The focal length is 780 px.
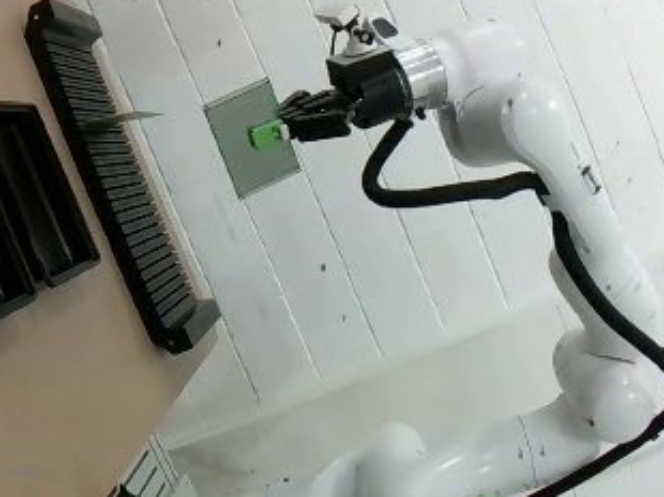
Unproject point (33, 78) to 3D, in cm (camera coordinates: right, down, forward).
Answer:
(-36.0, -21.1, 87.9)

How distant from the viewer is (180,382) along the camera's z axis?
98.2 centimetres

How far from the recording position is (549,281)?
2.157 metres

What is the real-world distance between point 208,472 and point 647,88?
5.662 ft

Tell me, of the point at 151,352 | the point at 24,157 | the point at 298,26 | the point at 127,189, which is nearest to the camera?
the point at 24,157

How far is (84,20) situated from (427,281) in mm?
1383

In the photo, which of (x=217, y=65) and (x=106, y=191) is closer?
(x=106, y=191)

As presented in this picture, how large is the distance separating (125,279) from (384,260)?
4.285 ft

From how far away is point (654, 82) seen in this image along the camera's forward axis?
211.2cm

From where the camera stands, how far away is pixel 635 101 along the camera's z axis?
2.118 metres

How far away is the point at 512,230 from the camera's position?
84.48 inches

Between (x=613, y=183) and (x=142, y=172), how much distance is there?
147.8 centimetres

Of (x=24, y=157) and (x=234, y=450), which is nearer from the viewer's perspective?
(x=24, y=157)

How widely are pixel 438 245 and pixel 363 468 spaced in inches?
46.61

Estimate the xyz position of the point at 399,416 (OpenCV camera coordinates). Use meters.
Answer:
(0.196, 0.476, 2.166)

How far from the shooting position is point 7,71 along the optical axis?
2.666 ft

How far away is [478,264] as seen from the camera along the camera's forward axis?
2.157 meters

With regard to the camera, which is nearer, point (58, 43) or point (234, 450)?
point (58, 43)

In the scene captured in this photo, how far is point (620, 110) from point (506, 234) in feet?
1.641

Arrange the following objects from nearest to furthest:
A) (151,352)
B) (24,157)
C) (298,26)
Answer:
(24,157) < (151,352) < (298,26)

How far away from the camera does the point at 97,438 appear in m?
0.702

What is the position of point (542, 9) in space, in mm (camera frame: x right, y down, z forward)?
(608, -684, 2097)

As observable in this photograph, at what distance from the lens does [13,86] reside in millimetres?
809
